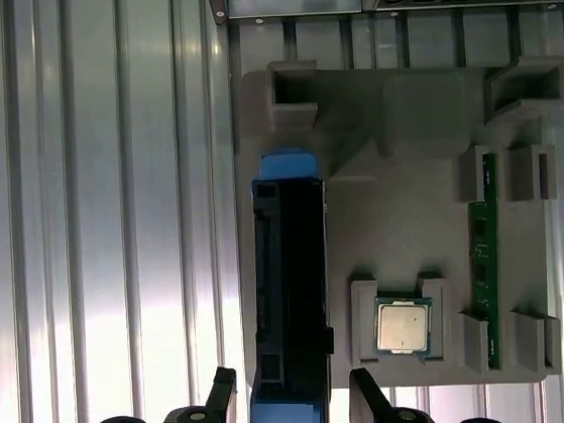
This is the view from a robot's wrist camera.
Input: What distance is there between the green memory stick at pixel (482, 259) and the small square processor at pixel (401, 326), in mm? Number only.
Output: 68
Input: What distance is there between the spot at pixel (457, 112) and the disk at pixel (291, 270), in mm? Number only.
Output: 215
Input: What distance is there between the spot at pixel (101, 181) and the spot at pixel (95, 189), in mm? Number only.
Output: 7
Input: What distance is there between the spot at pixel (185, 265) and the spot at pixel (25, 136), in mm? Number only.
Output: 145
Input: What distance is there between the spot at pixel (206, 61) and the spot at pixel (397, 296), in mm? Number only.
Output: 210
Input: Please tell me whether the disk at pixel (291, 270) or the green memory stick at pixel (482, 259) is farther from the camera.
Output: green memory stick
